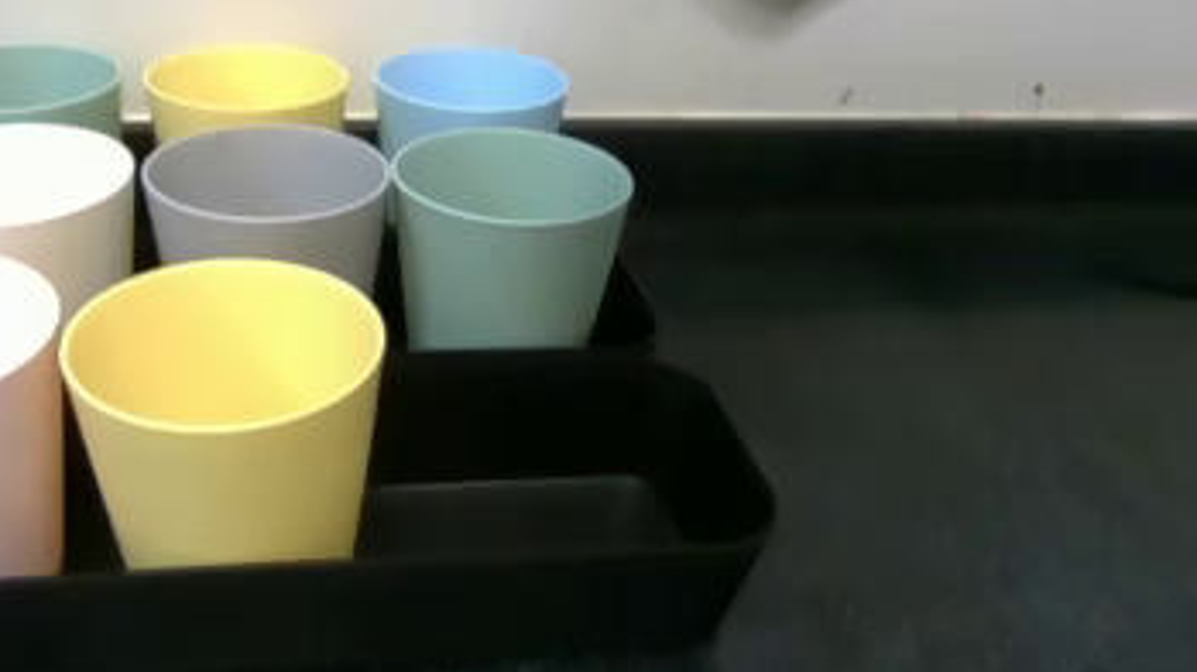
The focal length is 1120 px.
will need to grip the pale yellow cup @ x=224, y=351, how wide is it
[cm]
about 6.4 cm

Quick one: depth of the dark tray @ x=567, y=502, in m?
about 0.345 m

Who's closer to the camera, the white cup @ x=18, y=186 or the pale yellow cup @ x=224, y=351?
the pale yellow cup

